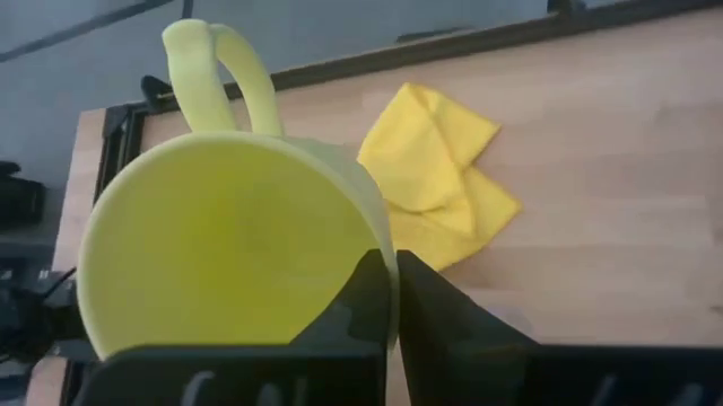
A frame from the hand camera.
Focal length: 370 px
How far off is the surface at (x=125, y=147) from whoever took this picture?
Answer: 640 millimeters
the depth at the surface at (x=423, y=336)?
Answer: 75 millimeters
I'd like the distance from the camera to the surface at (x=514, y=306).
Answer: 398 millimeters
